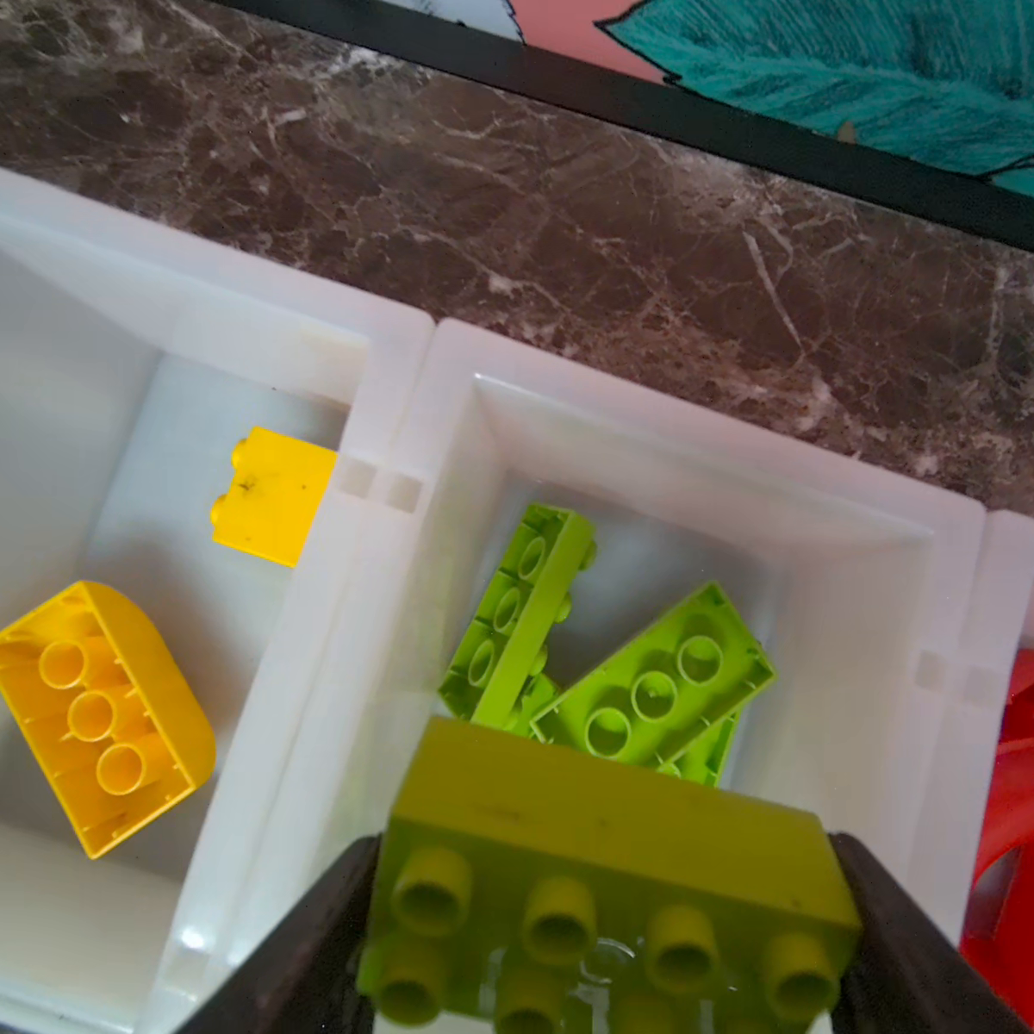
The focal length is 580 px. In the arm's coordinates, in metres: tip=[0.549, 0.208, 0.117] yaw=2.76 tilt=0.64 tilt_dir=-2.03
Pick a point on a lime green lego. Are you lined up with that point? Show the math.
Lime green lego: pixel (609, 833)
Where the gripper would land if lowered vertically: (599, 862)
Offset right in the image: about 0.000 m
Offset up in the image: about 0.012 m
Image right, in the arm's axes = (cos(yaw), sin(yaw)) = (cos(2.76), sin(2.76)) = (-0.928, 0.372)
Image up, in the arm's axes = (-sin(yaw), cos(yaw)) = (-0.372, -0.928)
Move = offset right * image right + offset up * image up = 0.000 * (-0.928, 0.372) + 0.012 * (-0.372, -0.928) = (-0.004, -0.011) m
New position = tip + move = (0.549, 0.208) + (-0.004, -0.011) = (0.545, 0.197) m
Distance to move = sqrt((-0.004)^2 + (-0.011)^2) = 0.012 m
Lined up (within 0.02 m)? 0.012 < 0.02, so yes
